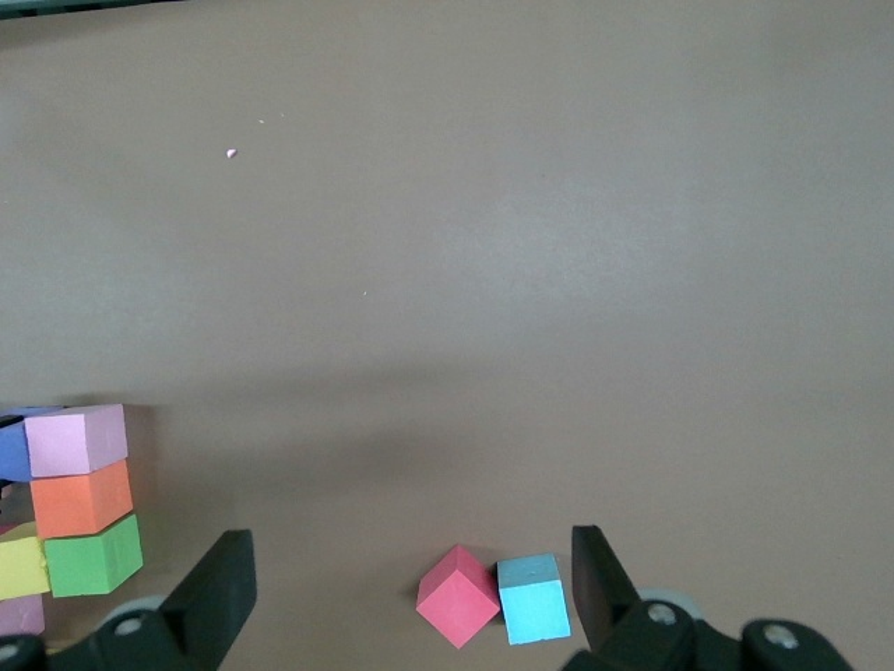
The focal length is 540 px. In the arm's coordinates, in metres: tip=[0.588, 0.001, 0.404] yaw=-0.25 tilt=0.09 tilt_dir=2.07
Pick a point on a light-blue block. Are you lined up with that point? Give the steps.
Light-blue block: at (532, 594)
Where the gripper would land: (459, 374)
Error right in the picture ≈ 0.069 m
Error up in the picture ≈ -0.211 m
Picture right, in the arm's axes = (cos(yaw), sin(yaw)) = (cos(-0.25), sin(-0.25)) = (0.969, -0.247)
Picture up, in the arm's axes = (-sin(yaw), cos(yaw)) = (0.247, 0.969)
Move = error right × picture right + error up × picture up = 0.069 × (0.969, -0.247) + (-0.211) × (0.247, 0.969) = (0.015, -0.222) m
New position = tip + move = (0.588, 0.001) + (0.015, -0.222) = (0.603, -0.221) m
Distance to move = √(0.015² + (-0.222)²) = 0.223 m
Lined up (within 0.02 m)? 0.223 ≥ 0.02, so no
